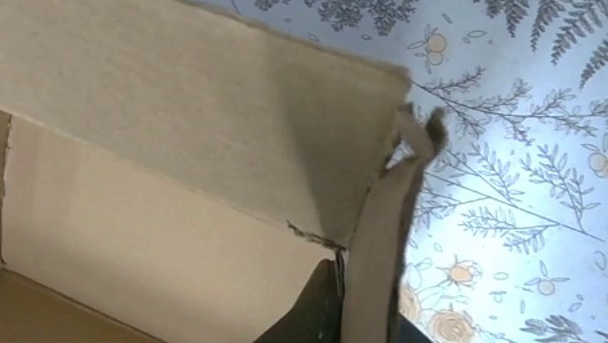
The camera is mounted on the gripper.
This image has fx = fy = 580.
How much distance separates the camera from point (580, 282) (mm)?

305 mm

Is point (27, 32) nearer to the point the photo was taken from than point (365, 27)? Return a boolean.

True

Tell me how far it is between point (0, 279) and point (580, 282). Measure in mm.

359 mm

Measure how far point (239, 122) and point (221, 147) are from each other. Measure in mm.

7 mm

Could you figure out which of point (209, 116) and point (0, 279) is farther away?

Point (0, 279)

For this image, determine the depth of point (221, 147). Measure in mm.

118 mm

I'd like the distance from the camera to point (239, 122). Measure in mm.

114 mm

